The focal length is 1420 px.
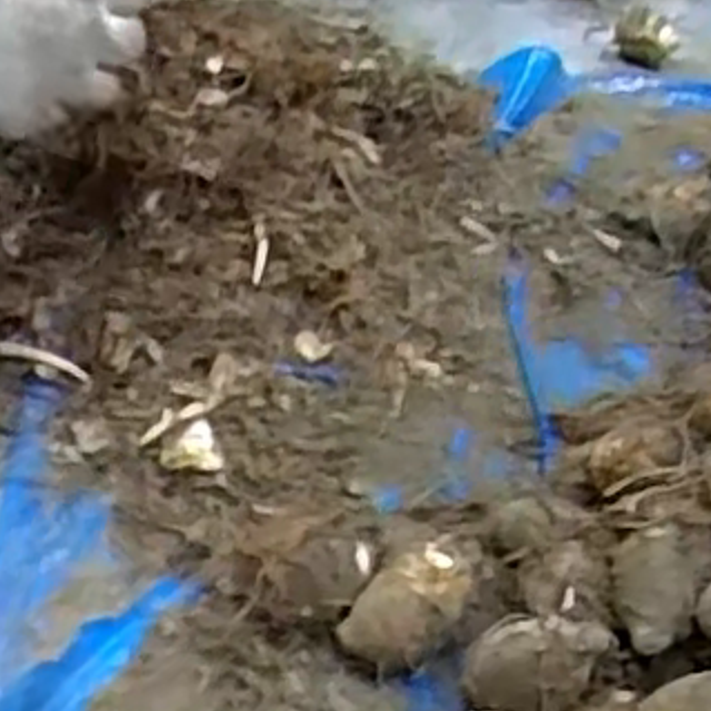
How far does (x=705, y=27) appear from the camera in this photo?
1075mm

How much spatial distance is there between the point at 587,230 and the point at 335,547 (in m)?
0.324

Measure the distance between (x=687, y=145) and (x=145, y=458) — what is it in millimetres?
449

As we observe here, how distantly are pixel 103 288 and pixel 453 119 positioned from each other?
0.849ft

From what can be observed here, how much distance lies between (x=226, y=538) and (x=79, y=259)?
7.39 inches

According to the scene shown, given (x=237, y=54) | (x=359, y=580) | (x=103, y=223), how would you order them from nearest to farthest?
(x=359, y=580)
(x=103, y=223)
(x=237, y=54)

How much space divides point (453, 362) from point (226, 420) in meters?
0.124

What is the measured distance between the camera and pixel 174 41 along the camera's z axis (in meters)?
0.828

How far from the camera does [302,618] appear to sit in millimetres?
580

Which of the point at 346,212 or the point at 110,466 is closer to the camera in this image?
the point at 110,466

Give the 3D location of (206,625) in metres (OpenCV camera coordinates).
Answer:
(-0.062, 0.112, 0.582)

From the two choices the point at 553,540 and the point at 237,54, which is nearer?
the point at 553,540

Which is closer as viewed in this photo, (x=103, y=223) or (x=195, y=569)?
(x=195, y=569)

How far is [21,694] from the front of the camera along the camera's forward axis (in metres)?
0.554

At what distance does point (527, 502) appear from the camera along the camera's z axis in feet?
2.065

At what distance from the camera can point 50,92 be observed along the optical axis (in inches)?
23.73

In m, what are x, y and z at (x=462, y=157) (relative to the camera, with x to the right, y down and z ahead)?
(0.064, -0.118, 0.851)

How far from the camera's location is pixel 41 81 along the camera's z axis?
0.597m

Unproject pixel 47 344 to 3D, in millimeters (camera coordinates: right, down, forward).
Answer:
(-149, -5, 692)

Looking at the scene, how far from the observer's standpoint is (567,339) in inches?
29.86

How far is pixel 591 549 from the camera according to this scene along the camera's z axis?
22.28 inches

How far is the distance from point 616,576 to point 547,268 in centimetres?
28.0

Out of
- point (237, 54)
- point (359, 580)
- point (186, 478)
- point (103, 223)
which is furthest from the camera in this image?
point (237, 54)
